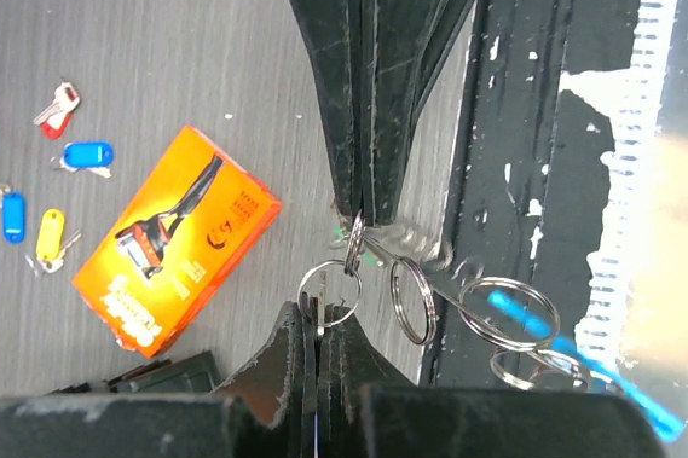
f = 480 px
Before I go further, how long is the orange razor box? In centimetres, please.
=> About 17.9 cm
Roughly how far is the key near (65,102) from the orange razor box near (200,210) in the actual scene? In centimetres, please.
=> About 17.2 cm
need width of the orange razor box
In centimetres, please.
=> About 10.2 cm
